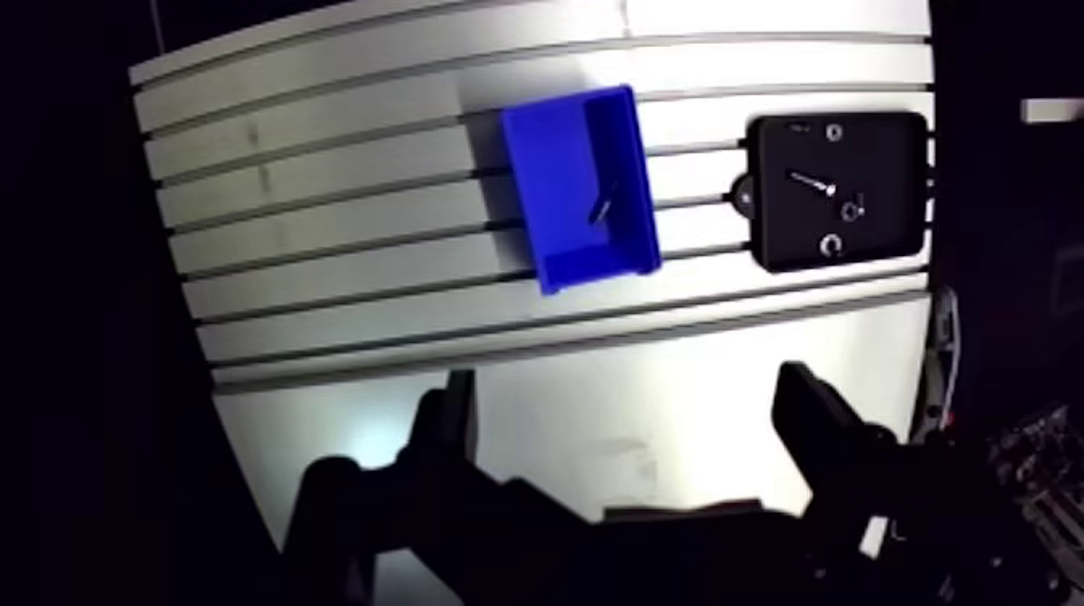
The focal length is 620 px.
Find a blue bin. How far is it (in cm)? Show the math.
Location: (570, 132)
Endpoints: (565, 98), (601, 278)
Size in the image = sqrt((601 - 565)^2 + (278 - 98)^2) = 184 px
Real size: about 16.0 cm
Depth = focal length * real size / size in the image = 620 * 16.0 / 184 = 53.9 cm
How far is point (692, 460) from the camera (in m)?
0.647
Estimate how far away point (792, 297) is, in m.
0.589
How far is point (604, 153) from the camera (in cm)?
52.6
